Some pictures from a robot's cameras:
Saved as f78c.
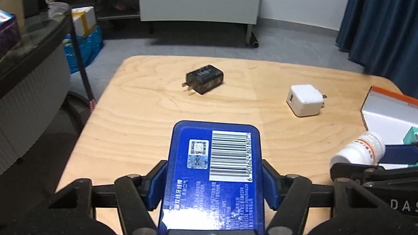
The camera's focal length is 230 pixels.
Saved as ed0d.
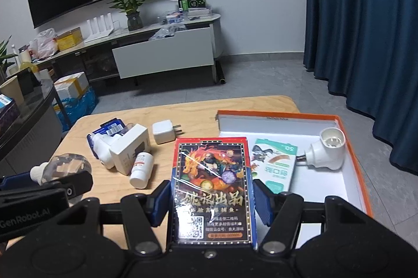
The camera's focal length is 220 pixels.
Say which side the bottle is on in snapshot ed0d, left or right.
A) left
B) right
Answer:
A
